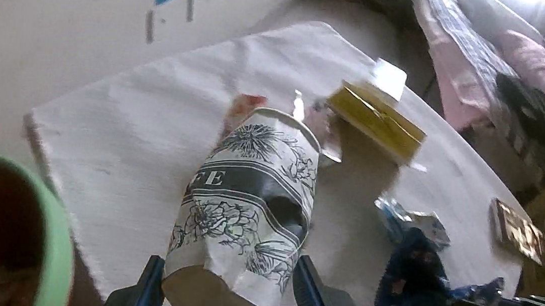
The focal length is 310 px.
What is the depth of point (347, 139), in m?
0.34
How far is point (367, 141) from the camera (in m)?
0.35
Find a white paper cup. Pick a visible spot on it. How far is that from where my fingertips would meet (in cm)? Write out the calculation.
Where the fingertips would meet: at (229, 268), depth ≈ 13.1 cm
White paper cup: at (242, 224), depth ≈ 10.3 cm
Ahead = object depth - fingertip depth = 10.3 - 13.1 = -2.8 cm
Right of the fingertips ≈ 0.4 cm
Down from the fingertips ≈ -2.3 cm
Distance = √(ahead² + right² + down²) = √((-2.8)² + 0.4² + (-2.3)²) = 3.6 cm
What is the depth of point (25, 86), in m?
0.41
